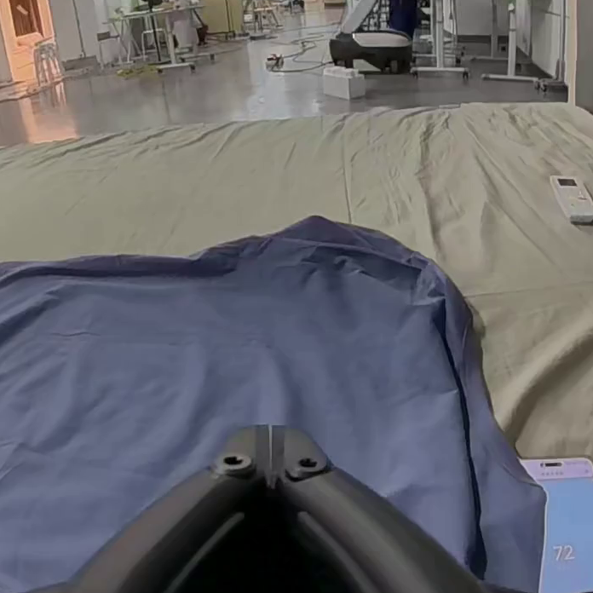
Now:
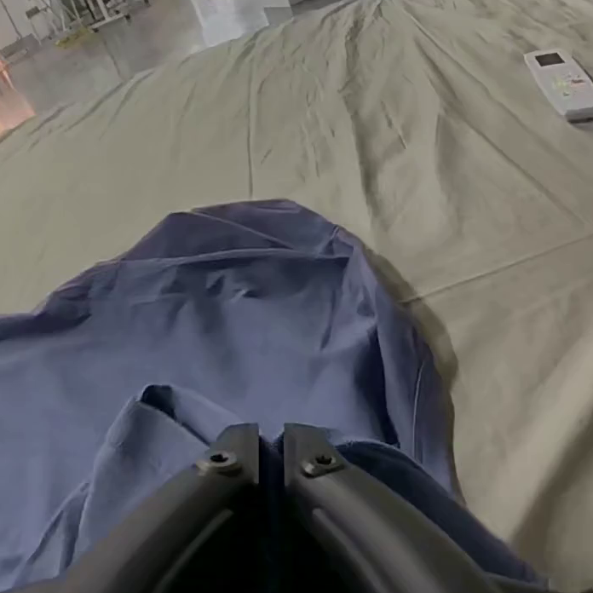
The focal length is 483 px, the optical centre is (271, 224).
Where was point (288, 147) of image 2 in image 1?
[376, 201]
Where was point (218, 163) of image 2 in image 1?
[322, 200]
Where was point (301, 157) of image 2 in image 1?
[386, 209]
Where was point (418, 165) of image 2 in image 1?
[468, 229]
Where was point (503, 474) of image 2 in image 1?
[509, 383]
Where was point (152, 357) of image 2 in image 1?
[287, 302]
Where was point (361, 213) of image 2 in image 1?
[430, 247]
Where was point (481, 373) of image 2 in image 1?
[498, 336]
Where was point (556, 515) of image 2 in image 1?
[536, 407]
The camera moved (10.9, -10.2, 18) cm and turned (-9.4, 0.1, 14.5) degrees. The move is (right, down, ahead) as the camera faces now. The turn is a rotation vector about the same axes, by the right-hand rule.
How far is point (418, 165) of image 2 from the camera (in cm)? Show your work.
In image 1: (468, 229)
Lens distortion: too large to triangulate
Depth ≈ 40.8 cm
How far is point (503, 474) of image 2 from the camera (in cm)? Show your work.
In image 1: (509, 383)
Lens distortion: too large to triangulate
Depth ≈ 19.8 cm
